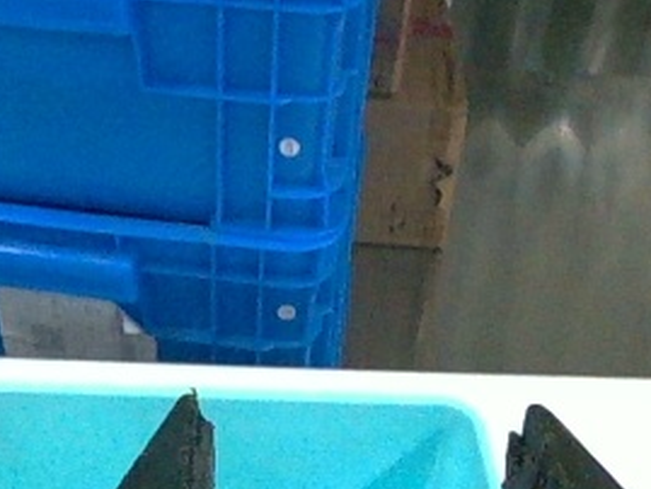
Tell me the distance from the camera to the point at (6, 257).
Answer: It's 52.1 cm away.
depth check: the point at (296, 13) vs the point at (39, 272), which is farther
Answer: I'd go with the point at (39, 272).
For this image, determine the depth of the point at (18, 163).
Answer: Roughly 50.7 cm from the viewpoint.
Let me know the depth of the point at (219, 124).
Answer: About 47.8 cm from the camera.
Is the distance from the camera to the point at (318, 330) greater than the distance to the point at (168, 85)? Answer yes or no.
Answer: yes
